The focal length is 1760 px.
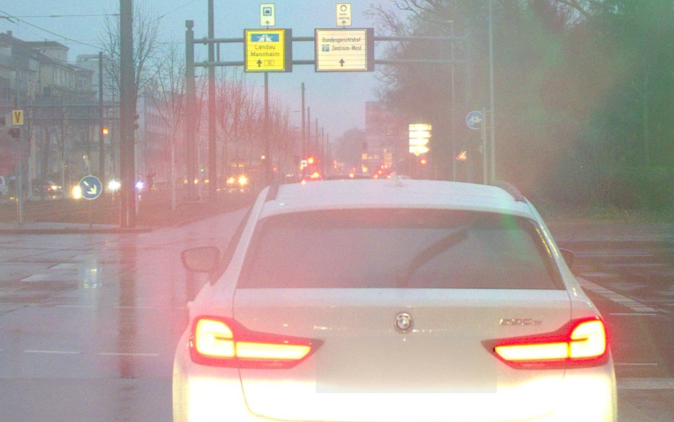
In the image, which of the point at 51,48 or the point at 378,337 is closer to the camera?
the point at 378,337

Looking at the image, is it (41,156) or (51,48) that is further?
(41,156)

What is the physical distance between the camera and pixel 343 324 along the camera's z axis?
21.2ft

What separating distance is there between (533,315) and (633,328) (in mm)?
373

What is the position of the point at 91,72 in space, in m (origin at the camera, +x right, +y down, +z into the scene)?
(-6.23, -3.49, 44.81)

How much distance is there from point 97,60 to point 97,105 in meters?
1.13

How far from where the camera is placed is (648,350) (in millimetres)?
6404

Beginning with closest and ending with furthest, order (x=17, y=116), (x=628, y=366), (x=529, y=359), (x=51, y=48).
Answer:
1. (x=529, y=359)
2. (x=628, y=366)
3. (x=51, y=48)
4. (x=17, y=116)

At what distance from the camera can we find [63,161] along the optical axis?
147 feet

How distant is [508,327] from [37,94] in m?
43.5

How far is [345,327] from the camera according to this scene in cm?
643

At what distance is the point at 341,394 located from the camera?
6.46 meters

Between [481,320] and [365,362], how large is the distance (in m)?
0.45

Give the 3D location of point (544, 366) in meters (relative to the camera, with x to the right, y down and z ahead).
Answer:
(0.77, 0.57, 6.50)

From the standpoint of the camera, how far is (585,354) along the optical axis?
21.2 feet

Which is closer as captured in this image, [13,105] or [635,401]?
[635,401]

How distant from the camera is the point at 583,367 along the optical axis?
649 centimetres

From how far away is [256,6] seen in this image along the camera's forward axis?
2724 inches

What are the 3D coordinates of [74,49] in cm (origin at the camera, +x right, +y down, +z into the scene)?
(-731, -445, 4902)

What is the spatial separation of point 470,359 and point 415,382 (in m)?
0.23

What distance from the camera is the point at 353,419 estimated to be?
6441mm

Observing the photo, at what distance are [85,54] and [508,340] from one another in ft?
128

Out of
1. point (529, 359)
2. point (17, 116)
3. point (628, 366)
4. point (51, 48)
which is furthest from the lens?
point (17, 116)
